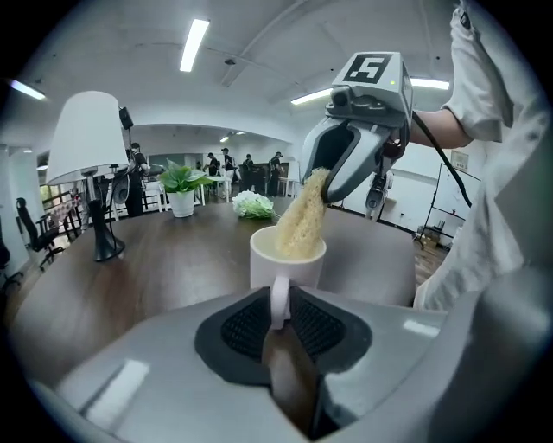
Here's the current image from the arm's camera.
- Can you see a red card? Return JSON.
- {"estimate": false}
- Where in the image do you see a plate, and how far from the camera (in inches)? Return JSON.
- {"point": null, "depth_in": null}
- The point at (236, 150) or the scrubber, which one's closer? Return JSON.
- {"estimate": "scrubber"}
